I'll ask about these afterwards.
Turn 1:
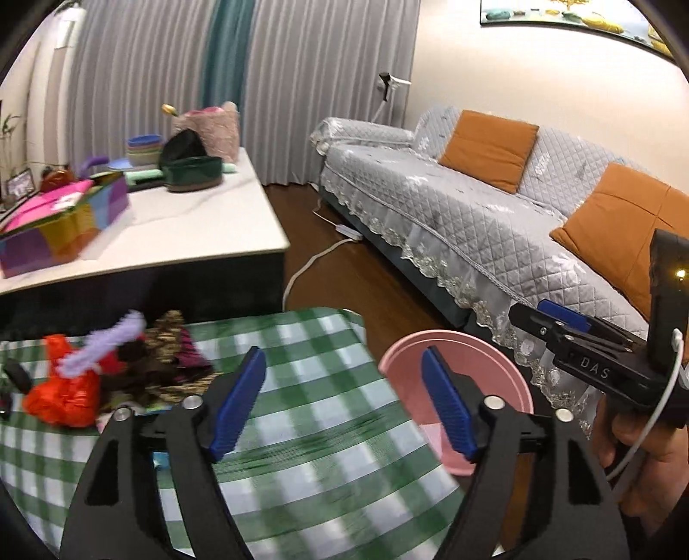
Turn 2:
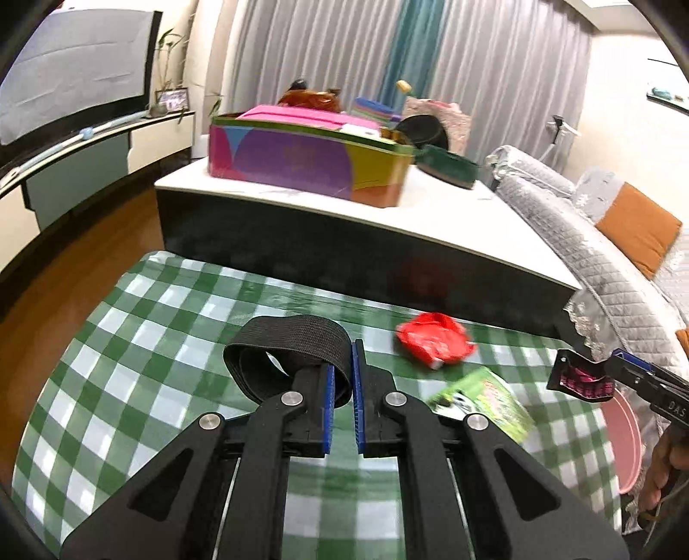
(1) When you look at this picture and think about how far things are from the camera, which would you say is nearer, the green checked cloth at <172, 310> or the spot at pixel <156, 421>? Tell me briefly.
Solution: the spot at pixel <156, 421>
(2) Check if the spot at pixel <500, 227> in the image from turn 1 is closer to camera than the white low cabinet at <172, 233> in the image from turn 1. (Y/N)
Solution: N
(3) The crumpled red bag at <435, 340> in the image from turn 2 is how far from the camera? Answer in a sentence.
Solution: It's 24.4 centimeters away.
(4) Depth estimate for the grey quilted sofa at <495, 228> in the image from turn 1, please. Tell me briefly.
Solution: 57.1 centimeters, roughly.
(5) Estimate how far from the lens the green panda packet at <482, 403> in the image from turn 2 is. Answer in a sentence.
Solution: It's 21.7 centimeters away.
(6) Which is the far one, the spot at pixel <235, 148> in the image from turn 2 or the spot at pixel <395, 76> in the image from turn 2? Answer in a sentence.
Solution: I'd go with the spot at pixel <395, 76> in the image from turn 2.
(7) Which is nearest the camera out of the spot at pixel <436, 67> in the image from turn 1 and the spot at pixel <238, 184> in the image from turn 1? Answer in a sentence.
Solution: I'd say the spot at pixel <238, 184> in the image from turn 1.
